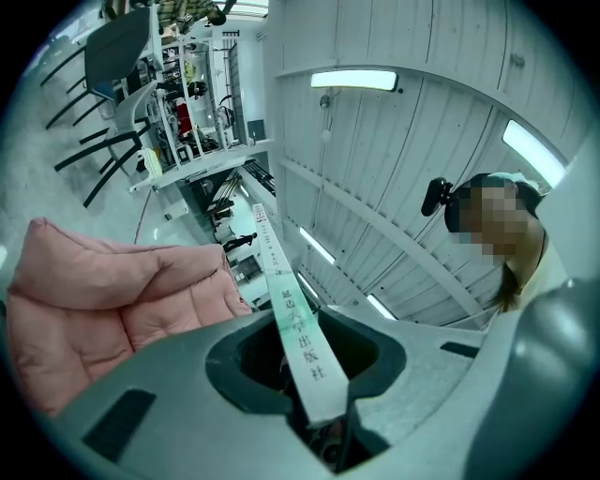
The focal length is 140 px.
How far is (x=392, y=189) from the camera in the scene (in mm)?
1680

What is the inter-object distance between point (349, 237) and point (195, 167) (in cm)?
335.2

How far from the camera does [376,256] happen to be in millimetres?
2446

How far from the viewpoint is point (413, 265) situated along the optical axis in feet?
6.104

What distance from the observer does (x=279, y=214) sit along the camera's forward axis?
182.21 inches

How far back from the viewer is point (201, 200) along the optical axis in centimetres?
412.9

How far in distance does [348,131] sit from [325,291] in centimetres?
475.0

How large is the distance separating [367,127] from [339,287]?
3.831 m

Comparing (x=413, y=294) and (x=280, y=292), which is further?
(x=413, y=294)

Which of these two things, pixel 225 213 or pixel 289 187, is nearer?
pixel 289 187

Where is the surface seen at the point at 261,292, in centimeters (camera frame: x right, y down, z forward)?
(-137.4, 179.3, 455.4)

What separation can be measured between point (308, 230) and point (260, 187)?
248.1 centimetres

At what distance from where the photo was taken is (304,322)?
0.073 metres

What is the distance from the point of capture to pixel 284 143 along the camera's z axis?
2.998 m

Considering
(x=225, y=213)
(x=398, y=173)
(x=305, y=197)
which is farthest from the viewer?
(x=225, y=213)

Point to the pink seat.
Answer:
(102, 301)

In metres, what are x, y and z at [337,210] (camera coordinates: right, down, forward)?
(0.724, -0.577, 2.738)

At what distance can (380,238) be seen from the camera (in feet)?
7.271
